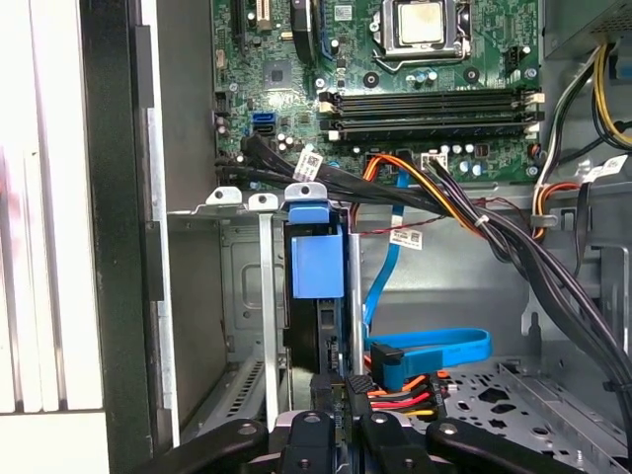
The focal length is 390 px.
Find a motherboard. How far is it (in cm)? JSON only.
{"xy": [350, 81], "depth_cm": 29.7}
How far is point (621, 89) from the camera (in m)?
0.30
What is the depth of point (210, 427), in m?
0.21
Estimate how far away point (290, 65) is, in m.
0.30
